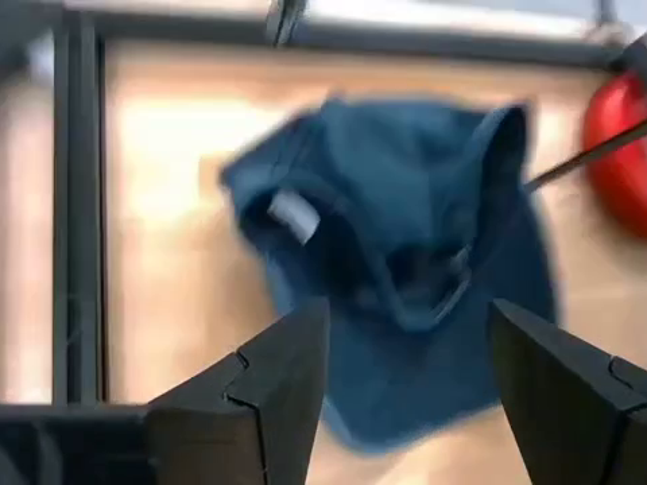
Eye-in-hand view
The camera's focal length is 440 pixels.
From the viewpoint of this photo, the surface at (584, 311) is 12.0 in away.
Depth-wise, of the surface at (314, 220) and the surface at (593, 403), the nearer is the surface at (593, 403).
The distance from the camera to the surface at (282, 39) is 10.4 in.
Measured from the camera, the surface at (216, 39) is 10.9 in away.
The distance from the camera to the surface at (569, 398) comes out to 2.5 in.
